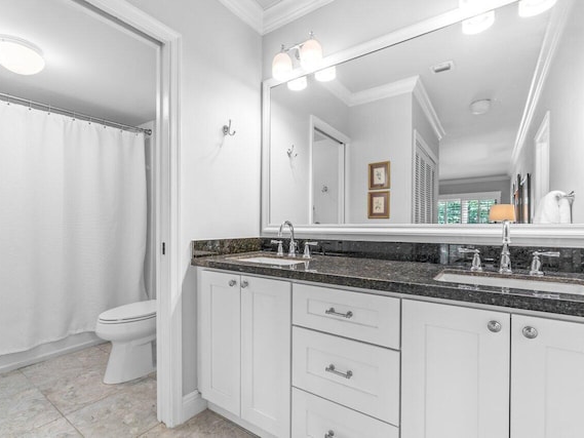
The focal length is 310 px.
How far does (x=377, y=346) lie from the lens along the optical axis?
1103mm

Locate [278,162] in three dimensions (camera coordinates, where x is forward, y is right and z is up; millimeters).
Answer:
(2154, -89, 388)

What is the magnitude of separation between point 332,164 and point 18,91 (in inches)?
105

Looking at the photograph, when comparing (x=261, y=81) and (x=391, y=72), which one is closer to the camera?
(x=391, y=72)

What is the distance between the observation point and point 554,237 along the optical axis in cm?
129

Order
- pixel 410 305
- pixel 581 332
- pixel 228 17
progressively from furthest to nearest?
pixel 228 17
pixel 410 305
pixel 581 332

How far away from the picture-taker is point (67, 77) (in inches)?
96.3

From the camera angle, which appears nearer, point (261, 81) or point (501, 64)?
point (501, 64)

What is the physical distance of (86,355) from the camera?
8.37 feet

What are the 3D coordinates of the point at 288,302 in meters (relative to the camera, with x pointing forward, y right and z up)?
(1.33, -0.01, -0.35)

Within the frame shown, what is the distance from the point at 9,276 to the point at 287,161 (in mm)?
2180

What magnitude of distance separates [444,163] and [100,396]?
2.40 m

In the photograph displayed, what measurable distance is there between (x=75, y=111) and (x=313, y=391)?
3249 millimetres

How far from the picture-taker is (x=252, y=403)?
4.78 feet

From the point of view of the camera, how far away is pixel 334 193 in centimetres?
194

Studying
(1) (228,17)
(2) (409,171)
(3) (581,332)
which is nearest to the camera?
(3) (581,332)

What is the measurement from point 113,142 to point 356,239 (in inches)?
97.1

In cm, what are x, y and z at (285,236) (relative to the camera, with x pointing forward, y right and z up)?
(210, -4, -12)

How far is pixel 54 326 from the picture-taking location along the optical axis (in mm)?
2515

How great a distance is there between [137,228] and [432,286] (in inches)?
112

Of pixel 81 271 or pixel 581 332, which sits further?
pixel 81 271

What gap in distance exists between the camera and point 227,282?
155cm

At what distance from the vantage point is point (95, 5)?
1394mm
